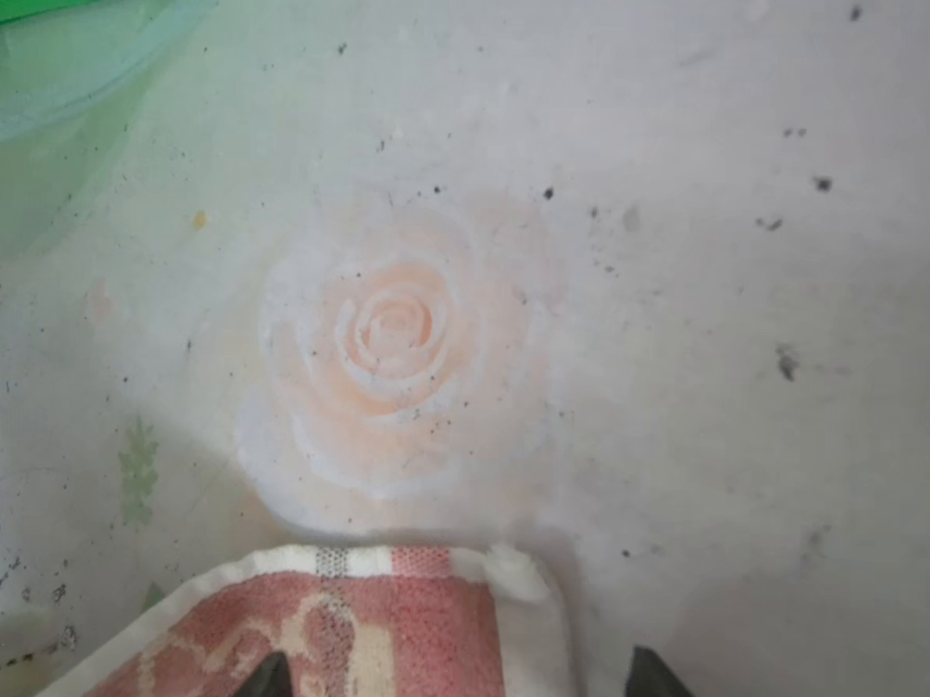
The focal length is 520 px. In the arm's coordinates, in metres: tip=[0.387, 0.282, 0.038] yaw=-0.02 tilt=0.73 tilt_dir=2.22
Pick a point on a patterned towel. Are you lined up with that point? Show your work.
Patterned towel: at (419, 637)
Where the gripper would land if it went straight down: (508, 633)
Gap right in the picture ~ -0.022 m
Gap up in the picture ~ -0.003 m
Picture right, in the arm's axes = (cos(yaw), sin(yaw)) = (cos(-0.02), sin(-0.02)) = (1.000, -0.020)
Picture up, in the arm's axes = (-sin(yaw), cos(yaw)) = (0.020, 1.000)
Move = gap right * picture right + gap up * picture up = -0.022 * (1.000, -0.020) + (-0.003) * (0.020, 1.000) = (-0.022, -0.003) m
Target = tip + move = (0.387, 0.282) + (-0.022, -0.003) = (0.365, 0.279) m
Distance to move = sqrt((-0.022)**2 + (-0.003)**2) = 0.022 m
Lined up (within 0.02 m)? 0.022 >= 0.02, so no
